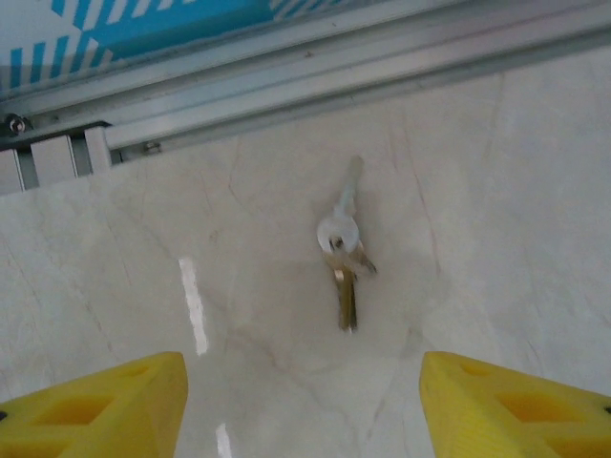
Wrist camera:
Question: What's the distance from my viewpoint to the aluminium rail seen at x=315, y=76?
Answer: I'd estimate 161mm.

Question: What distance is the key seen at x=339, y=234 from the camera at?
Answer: 150mm, roughly.

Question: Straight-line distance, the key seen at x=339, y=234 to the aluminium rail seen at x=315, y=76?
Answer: They're about 69mm apart.

